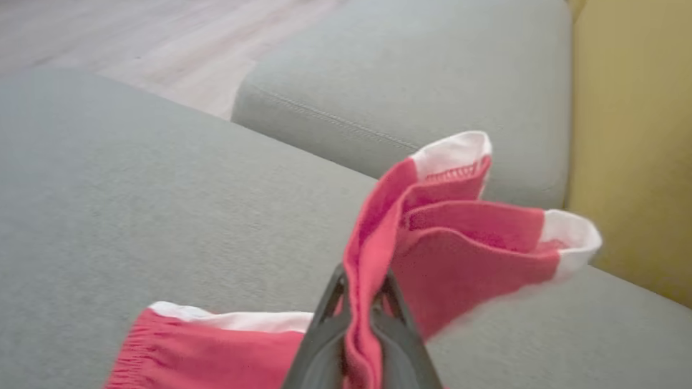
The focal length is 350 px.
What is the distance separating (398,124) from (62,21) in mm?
1580

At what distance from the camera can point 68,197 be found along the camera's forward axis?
0.331m

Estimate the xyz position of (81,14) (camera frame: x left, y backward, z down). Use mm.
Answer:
(1055, -1506, -715)

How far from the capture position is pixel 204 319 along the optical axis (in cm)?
25.1

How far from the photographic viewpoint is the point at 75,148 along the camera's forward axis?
1.270 ft

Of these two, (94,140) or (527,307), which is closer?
(527,307)

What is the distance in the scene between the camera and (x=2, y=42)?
4.227ft

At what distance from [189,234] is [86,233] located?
8.3 cm

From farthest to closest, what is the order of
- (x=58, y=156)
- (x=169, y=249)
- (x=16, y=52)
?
(x=16, y=52)
(x=58, y=156)
(x=169, y=249)

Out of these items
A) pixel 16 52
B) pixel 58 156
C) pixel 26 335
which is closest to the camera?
pixel 26 335

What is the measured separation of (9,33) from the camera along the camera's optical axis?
1335 mm

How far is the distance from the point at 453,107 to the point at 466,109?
2.5cm

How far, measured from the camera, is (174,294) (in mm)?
269

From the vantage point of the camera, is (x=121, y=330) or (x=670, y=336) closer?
(x=121, y=330)

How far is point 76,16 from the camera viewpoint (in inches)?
58.75

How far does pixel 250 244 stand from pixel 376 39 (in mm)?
544

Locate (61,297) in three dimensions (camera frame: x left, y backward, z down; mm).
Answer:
(212, -257, 76)

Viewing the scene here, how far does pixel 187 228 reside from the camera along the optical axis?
1.051 feet

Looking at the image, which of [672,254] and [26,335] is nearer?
[26,335]

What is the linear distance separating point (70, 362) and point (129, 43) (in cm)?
147.4

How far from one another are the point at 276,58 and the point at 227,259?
429 millimetres

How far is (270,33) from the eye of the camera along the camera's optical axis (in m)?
1.600

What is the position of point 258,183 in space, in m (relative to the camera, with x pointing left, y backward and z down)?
(0.092, -0.383, -0.011)
